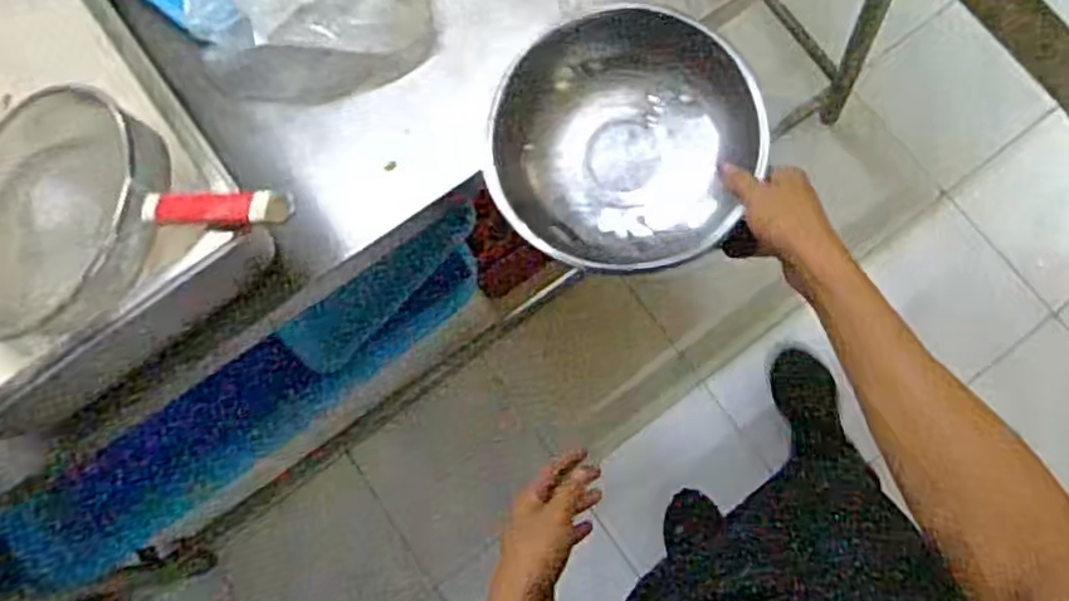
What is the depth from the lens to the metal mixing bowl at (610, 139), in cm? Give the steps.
Opposite edges: (487, 140), (772, 140)
True size parallel to the image plane ≈ 23.1 cm
Size in pixels = 772 - 487 = 285 px
Focal length ≈ 840 px
Depth = focal length * true size / size in pixels = 840 * 23.1 / 285 = 68.1 cm
